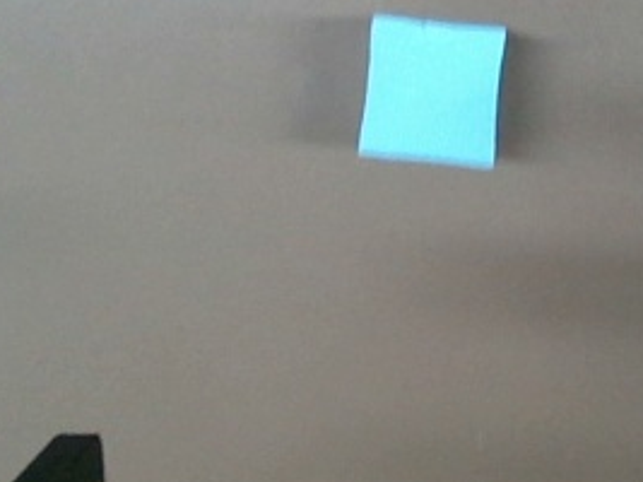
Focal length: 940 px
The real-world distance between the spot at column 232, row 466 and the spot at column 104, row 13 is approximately 0.239 meters.
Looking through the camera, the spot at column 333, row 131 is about 0.460 meters away.
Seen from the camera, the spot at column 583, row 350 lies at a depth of 0.470 meters.
